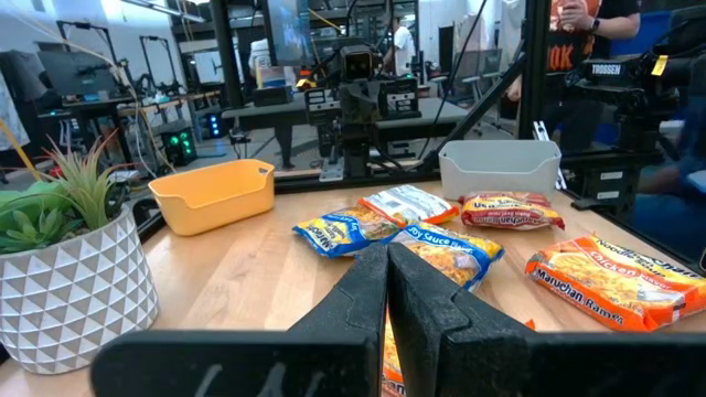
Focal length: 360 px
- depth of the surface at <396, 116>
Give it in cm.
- about 60.5 cm
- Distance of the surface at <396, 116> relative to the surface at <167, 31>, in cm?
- about 572.3 cm
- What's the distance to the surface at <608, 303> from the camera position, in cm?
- about 31.3 cm
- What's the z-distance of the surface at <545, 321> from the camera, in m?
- about 0.333 m
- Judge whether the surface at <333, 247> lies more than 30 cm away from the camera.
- yes
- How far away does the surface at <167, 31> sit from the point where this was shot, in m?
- about 5.059 m
